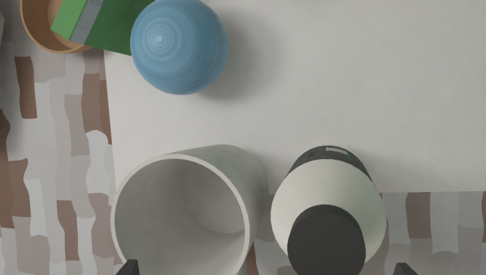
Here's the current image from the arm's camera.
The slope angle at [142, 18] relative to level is 39°.
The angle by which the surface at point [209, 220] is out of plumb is 90°.
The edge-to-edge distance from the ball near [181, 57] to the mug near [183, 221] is 37mm.
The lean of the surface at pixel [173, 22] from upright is 67°.
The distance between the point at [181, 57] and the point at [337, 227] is 142mm.
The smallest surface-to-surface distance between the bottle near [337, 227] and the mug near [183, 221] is 12mm.
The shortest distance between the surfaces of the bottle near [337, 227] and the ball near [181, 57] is 78mm.
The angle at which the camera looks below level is 76°.
